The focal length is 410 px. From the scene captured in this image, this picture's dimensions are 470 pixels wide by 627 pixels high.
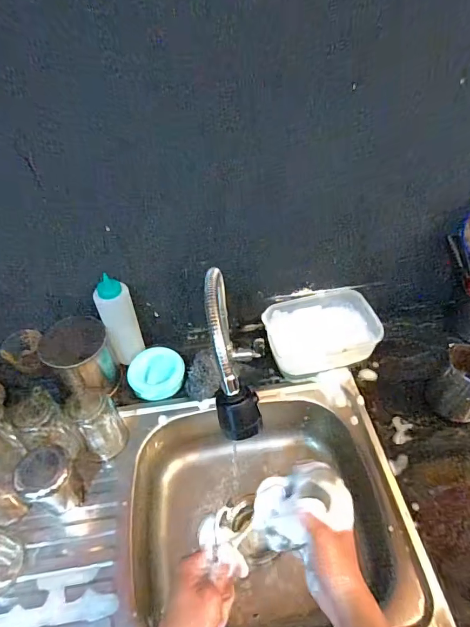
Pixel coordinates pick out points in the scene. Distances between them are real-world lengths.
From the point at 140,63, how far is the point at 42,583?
0.798 metres

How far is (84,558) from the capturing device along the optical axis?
620mm

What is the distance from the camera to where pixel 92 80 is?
0.677 m

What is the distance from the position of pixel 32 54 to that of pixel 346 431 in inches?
31.10

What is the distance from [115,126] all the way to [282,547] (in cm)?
69.1

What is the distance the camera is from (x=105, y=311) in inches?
27.53

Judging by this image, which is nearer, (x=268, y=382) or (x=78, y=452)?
(x=78, y=452)

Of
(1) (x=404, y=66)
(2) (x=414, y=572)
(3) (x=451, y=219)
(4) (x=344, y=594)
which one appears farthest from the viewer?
(3) (x=451, y=219)

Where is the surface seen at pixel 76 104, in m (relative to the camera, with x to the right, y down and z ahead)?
(-0.267, -0.352, 0.689)

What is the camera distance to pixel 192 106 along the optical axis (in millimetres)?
728

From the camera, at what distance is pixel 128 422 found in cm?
71.3

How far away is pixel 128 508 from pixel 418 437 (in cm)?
47.7

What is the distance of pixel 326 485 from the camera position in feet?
1.512

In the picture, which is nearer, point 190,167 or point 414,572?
point 414,572

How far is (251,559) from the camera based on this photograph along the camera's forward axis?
2.205 feet

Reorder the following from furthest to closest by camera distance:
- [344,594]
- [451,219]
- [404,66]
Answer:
[451,219] → [404,66] → [344,594]

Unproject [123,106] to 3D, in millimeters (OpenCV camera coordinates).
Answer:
(-191, -355, 704)

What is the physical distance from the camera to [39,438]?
617 millimetres

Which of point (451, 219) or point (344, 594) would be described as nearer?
point (344, 594)

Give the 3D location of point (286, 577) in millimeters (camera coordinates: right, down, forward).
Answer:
(83, 425, 659)

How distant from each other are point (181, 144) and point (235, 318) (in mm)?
352

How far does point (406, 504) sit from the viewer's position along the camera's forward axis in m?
0.604

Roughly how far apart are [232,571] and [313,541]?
94 mm
